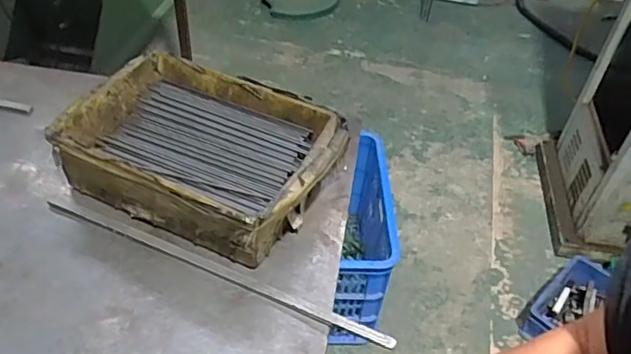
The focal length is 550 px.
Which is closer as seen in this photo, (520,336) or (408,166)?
(520,336)

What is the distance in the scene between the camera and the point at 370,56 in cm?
208.2

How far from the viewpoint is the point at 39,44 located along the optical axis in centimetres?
194.7

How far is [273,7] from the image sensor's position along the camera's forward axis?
2.301 meters

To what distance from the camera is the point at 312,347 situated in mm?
467

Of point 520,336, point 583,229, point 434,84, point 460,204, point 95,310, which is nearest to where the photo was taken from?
point 95,310

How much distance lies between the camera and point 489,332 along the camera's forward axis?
126.6 cm

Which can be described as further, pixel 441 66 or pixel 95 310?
pixel 441 66

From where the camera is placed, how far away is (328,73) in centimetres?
195.3

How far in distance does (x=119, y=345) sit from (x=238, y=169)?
0.199 metres

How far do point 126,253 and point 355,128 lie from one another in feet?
1.038

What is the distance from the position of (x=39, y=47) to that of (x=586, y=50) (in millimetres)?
1950

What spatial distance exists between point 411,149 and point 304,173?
125.2cm

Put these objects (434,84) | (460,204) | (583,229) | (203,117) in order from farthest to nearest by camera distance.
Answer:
1. (434,84)
2. (460,204)
3. (583,229)
4. (203,117)

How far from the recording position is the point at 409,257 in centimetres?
142.0

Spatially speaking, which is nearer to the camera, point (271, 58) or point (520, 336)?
point (520, 336)

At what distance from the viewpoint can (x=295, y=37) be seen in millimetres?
2265

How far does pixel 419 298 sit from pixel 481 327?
0.156 meters

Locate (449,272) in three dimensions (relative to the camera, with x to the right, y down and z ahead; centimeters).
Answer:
(33.9, 24.3, 139.1)

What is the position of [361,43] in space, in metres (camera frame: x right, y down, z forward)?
(0.179, -0.523, 2.146)

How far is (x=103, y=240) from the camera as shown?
1.714 feet

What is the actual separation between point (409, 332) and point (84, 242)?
0.909 meters

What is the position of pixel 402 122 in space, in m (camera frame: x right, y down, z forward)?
(0.289, -0.181, 1.810)
